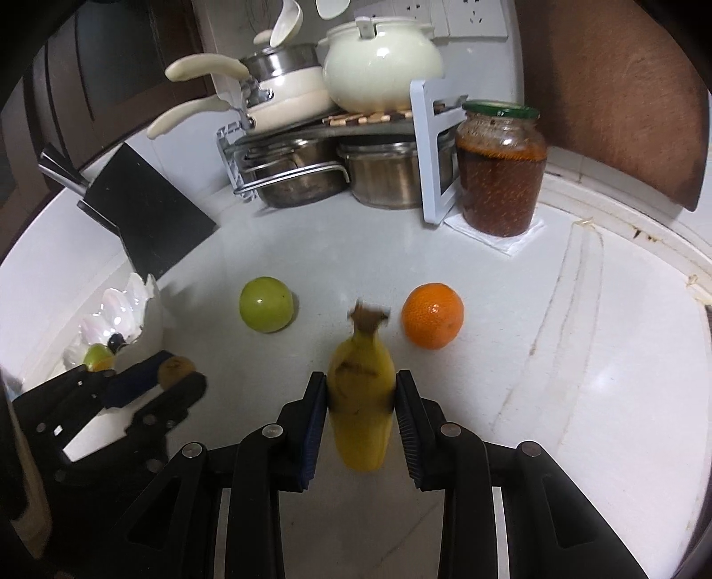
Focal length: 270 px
Question: Could you estimate how far the spot at pixel [495, 481] is from the camera, in mm? Roughly is fine.
Answer: 61 millimeters.

Question: In three-dimensional space, how far apart are the spot at pixel [255, 400] and the spot at pixel [303, 497], in mm? Roughly is fine.
Answer: 85 millimeters.

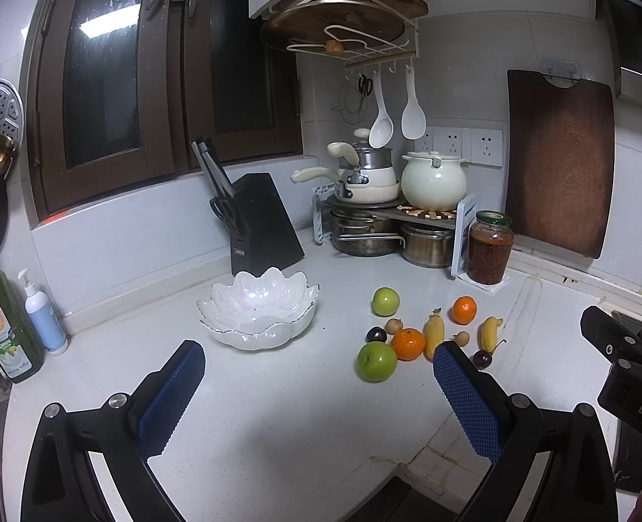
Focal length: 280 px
Question: Could you estimate how far the spot at pixel [420, 169] is from the camera, in mm? Roughly is fine.
Answer: 555 millimeters.

Question: In three-dimensional space, how far apart are the spot at pixel [289, 355] and the spot at pixel [127, 94], in mm? Roughly is fine.
Answer: 628 millimeters.

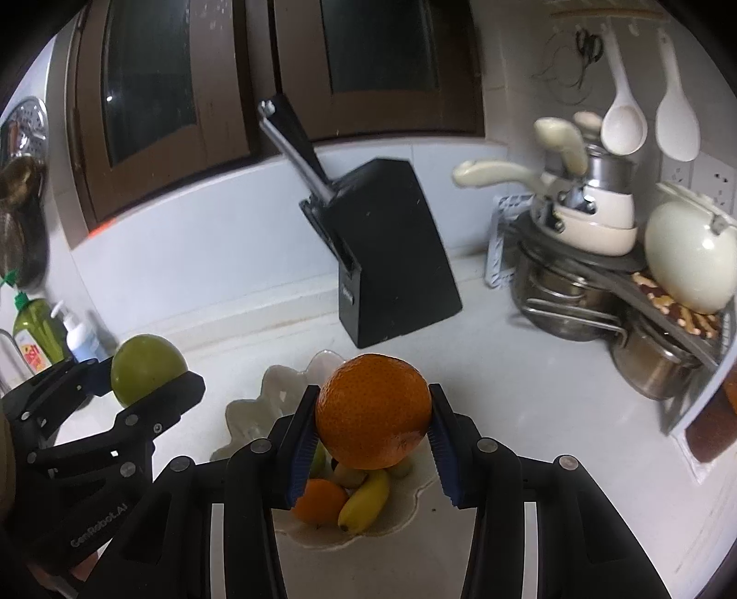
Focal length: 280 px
Question: Could you estimate how far the spot at pixel [437, 372] is from the camera, in mm? Roughly is fine.
Answer: 337 millimeters.

Question: In three-dimensional space, how far apart are the spot at pixel [435, 436] and the spot at pixel [233, 168], in mm? Roughly is fine.
Answer: 407 millimeters.

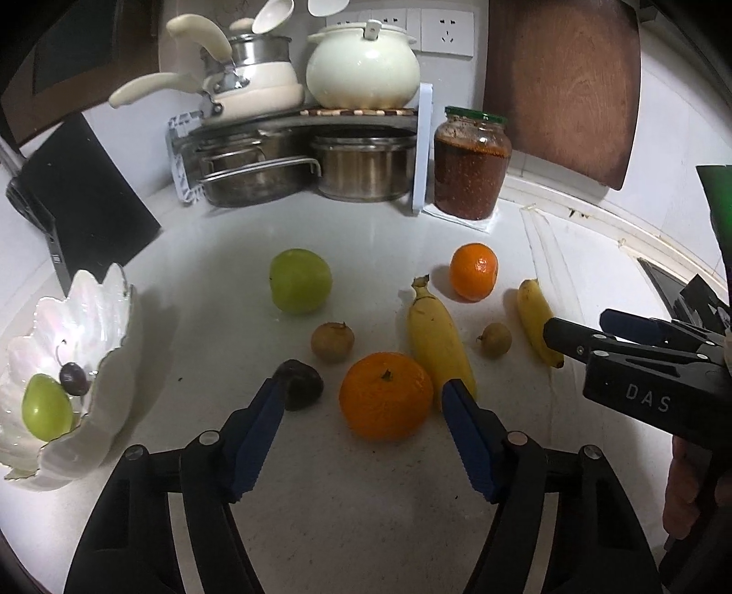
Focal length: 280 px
Question: Could you estimate how far the spot at pixel [530, 512] is from the camera, in mm? Roughly is fine.
Answer: 42 millimeters.

Question: In three-dimensional space, how far apart are the spot at pixel [252, 446] and the spot at pixel [530, 512], in mm? Roughly is fine.
Answer: 77 millimeters.

